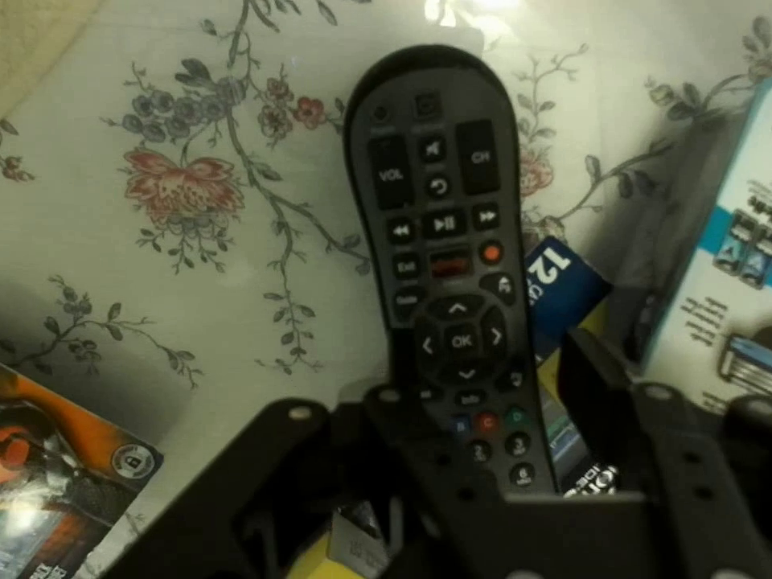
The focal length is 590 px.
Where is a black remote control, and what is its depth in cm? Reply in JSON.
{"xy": [431, 135], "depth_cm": 15.6}
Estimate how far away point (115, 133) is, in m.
0.19
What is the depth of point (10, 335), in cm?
21.6
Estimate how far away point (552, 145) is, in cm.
20.1
